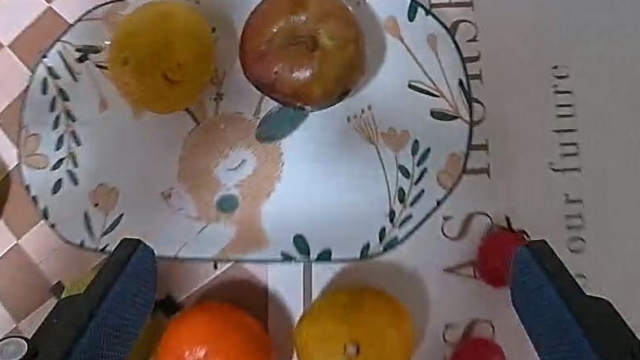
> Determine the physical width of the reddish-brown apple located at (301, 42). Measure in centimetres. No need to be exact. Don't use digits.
Six centimetres
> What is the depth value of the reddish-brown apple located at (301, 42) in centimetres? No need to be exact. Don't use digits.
Twenty-four centimetres
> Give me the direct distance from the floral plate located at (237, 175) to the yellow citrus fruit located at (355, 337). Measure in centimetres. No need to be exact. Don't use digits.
Twelve centimetres
